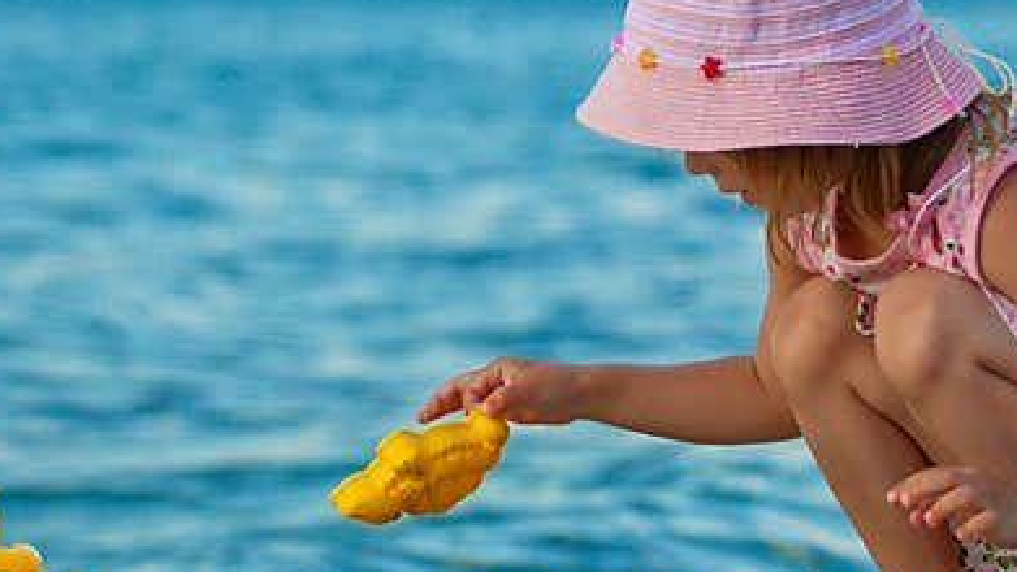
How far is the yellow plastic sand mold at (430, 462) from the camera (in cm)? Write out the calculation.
Edges: (330, 494), (503, 452)
True size ≈ 25.5 cm
Size in the image = √((503 − 330)² + (494 − 452)²) = 178 px
Focal length ≈ 2730 px
Distance = focal length × true size / size in the image = 2730 × 25.5 / 178 = 391.1 cm
